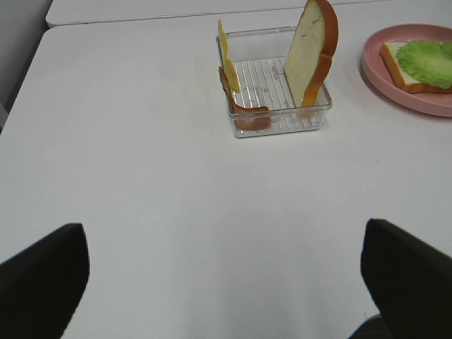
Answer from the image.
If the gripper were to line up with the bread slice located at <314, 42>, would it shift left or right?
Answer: Right
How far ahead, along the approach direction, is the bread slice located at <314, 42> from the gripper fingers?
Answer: Around 0.364 metres
